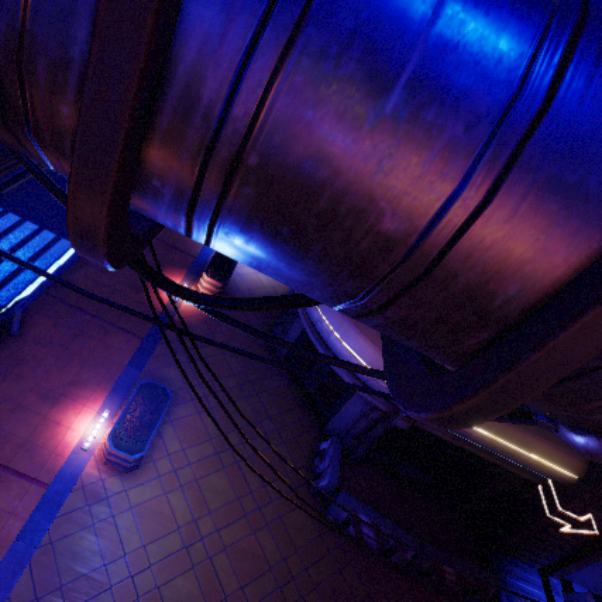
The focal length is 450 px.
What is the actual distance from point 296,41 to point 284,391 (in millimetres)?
15336

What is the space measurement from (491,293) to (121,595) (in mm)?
11532

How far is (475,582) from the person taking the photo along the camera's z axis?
1385 centimetres

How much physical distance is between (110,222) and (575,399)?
186 centimetres

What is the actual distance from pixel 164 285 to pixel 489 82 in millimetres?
3103

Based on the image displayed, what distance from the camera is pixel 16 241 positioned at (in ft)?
49.6

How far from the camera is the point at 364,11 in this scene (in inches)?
44.9

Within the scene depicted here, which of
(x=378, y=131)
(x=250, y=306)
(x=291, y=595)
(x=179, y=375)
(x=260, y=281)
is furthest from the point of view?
(x=260, y=281)

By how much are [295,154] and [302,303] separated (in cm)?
240

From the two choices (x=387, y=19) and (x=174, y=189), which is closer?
(x=387, y=19)

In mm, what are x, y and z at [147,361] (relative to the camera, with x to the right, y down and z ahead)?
(-4819, 1806, 14204)

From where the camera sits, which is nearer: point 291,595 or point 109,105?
point 109,105

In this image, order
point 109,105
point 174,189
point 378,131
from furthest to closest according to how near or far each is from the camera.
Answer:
point 174,189, point 378,131, point 109,105

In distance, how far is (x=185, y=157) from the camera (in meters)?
1.38

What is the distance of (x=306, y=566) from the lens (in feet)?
41.0

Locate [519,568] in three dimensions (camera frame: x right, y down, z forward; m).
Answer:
(6.75, 8.18, 15.44)

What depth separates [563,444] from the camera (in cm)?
1304

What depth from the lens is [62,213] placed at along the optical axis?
17038 millimetres

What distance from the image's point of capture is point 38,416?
11.7 meters

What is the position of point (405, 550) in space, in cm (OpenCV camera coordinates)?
(283, 674, 1346)

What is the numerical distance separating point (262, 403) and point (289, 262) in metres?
14.0

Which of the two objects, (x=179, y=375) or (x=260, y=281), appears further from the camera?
(x=260, y=281)

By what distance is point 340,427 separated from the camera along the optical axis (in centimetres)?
1502
